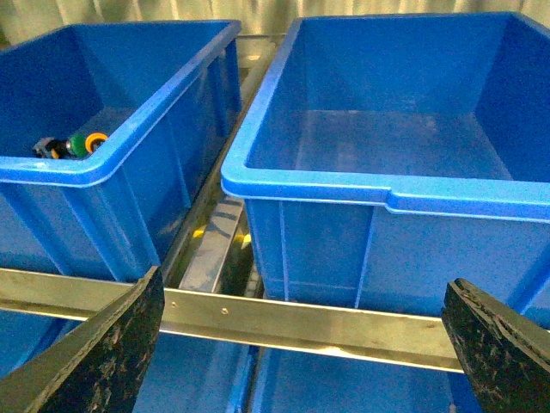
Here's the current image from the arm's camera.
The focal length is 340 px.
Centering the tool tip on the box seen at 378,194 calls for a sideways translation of 6 centimeters to the right.
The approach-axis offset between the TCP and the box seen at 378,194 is 11 centimeters.
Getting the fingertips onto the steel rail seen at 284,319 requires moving 0 centimeters to the left, 18 centimeters down and 15 centimeters forward.
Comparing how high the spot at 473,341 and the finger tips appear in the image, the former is lower.
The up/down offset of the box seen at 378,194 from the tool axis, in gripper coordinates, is 3 centimeters down.
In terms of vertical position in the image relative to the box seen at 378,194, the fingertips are further down.
